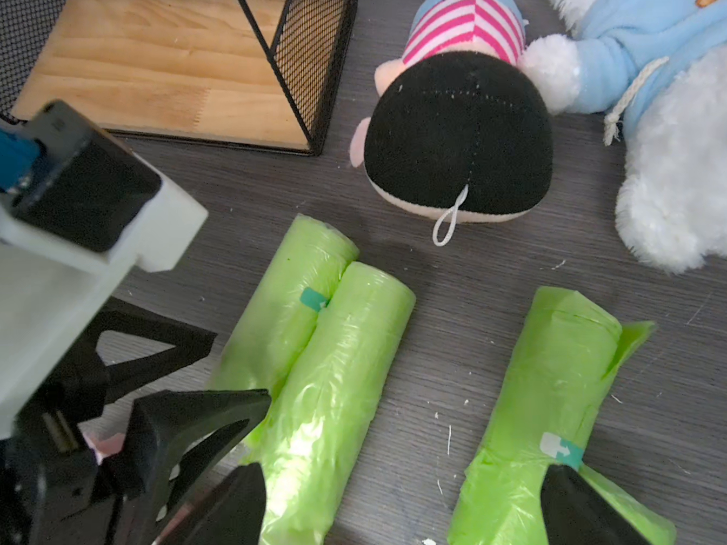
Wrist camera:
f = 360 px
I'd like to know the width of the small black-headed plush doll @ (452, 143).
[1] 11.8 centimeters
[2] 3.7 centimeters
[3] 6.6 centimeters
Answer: 1
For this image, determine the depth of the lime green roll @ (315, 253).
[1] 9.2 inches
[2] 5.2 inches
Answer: 1
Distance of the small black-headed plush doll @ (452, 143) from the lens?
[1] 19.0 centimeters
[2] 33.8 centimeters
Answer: 1
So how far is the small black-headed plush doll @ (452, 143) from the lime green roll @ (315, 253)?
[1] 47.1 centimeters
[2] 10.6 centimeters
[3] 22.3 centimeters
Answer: 2
